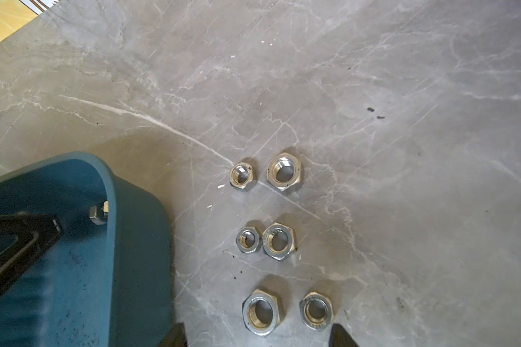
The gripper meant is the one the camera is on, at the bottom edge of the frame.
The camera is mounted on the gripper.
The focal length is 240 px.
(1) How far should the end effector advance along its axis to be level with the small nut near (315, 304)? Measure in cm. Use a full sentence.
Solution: For the fingertips to be even with the small nut near (315, 304), the arm must advance 4.2 cm.
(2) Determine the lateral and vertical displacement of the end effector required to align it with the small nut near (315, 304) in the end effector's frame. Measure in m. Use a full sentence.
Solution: To line the gripper up with the small nut near (315, 304) in its own frame, it should move 0.037 m to the right and 0.030 m down.
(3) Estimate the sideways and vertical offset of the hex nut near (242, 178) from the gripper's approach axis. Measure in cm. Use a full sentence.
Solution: Aligning the claw with the hex nut near (242, 178) in gripper coordinates takes 0.9 cm to the left and 2.0 cm up.
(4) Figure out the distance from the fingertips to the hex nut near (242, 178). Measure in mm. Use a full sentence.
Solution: The straight-line distance between the gripper tips and the hex nut near (242, 178) is 111 mm.
